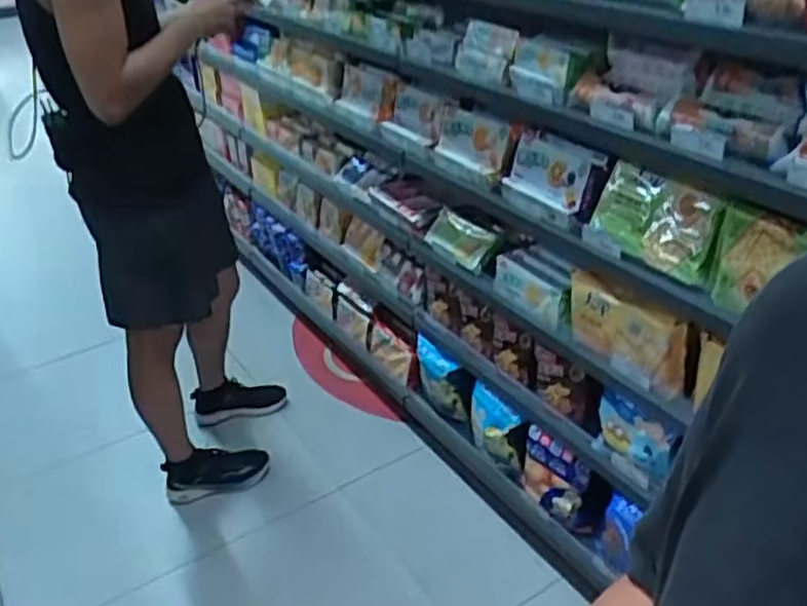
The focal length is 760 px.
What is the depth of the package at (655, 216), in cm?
137.9
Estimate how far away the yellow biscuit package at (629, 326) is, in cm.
147.6
